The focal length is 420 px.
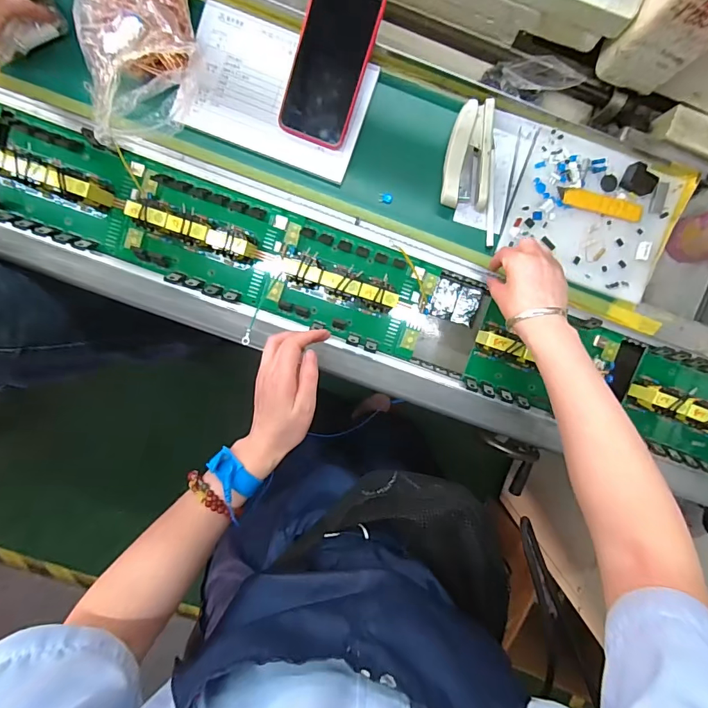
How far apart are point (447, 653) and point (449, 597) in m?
0.173

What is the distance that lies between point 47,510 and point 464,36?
1.726 meters

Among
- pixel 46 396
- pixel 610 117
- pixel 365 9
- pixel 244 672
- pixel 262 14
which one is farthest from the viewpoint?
pixel 46 396

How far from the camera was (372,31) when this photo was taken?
0.439 m

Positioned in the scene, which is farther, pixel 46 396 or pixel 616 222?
pixel 46 396

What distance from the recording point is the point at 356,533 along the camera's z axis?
17.63 inches

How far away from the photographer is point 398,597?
0.981 ft

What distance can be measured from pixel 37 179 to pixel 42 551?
1433 millimetres

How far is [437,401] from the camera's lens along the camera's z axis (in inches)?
20.43

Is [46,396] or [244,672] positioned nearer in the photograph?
[244,672]

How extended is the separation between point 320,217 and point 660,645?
482 mm

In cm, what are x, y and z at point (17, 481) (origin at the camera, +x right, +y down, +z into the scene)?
(-104.8, 39.8, 136.9)

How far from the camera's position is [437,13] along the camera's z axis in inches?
20.36

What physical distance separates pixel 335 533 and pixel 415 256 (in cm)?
33.3

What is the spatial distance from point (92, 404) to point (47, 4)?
127.6 cm

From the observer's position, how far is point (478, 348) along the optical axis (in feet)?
1.726

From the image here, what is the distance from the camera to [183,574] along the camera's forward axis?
1.194ft

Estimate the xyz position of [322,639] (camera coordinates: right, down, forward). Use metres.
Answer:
(-0.018, 0.169, 0.253)

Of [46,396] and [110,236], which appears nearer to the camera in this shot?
[110,236]

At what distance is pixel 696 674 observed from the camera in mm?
230

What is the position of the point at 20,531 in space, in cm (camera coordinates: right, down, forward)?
(-105.0, 56.0, 138.6)

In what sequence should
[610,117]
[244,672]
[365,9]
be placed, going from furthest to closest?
[610,117]
[365,9]
[244,672]

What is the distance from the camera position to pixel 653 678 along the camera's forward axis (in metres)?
0.235
